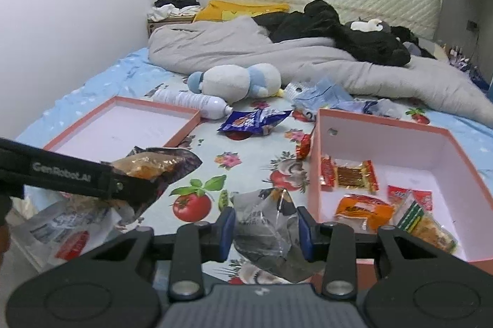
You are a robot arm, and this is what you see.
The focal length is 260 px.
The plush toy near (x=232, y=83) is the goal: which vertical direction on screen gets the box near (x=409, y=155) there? up
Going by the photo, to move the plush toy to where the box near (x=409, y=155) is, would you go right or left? right
